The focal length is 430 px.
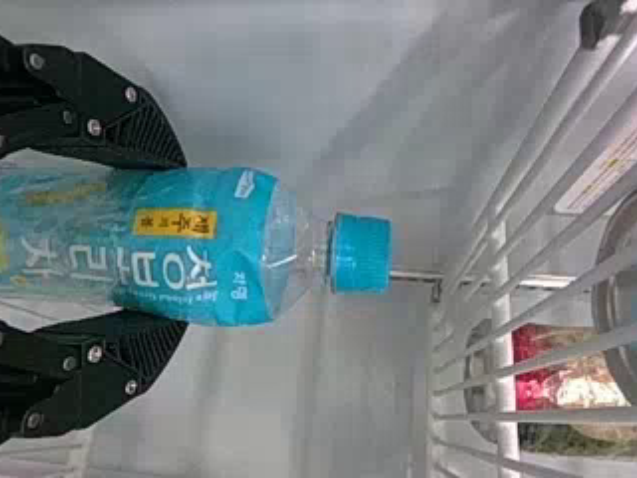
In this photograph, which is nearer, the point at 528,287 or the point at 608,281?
the point at 608,281

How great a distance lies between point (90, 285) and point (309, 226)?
0.089 metres

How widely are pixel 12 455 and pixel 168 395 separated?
0.369ft

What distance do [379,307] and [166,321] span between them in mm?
249

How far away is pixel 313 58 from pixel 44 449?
0.354 metres

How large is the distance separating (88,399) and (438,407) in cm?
26.8

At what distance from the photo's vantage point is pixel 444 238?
29.5 centimetres

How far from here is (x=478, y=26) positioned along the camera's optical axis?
13.4 cm

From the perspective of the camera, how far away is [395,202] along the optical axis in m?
0.254

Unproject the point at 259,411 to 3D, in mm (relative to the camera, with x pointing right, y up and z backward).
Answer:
(-50, -148, -373)

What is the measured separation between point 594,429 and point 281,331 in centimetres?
24.9

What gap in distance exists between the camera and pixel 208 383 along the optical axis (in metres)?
0.382

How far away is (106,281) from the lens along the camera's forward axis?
16.6cm

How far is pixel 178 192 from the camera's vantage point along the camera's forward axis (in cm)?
16.2

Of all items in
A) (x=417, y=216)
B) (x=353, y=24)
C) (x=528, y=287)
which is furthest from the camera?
(x=528, y=287)

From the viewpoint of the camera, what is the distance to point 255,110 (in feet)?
0.610

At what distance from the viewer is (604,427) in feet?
0.648

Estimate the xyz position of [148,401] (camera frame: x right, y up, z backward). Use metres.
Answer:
(-0.149, -0.142, -0.381)

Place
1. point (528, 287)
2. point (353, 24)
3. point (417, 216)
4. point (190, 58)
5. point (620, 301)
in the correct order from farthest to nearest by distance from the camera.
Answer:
point (528, 287) → point (417, 216) → point (190, 58) → point (353, 24) → point (620, 301)

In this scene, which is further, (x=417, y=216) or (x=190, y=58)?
(x=417, y=216)

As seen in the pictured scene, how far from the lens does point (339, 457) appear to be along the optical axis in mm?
358

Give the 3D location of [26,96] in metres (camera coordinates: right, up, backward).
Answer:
(-0.078, 0.038, -0.117)
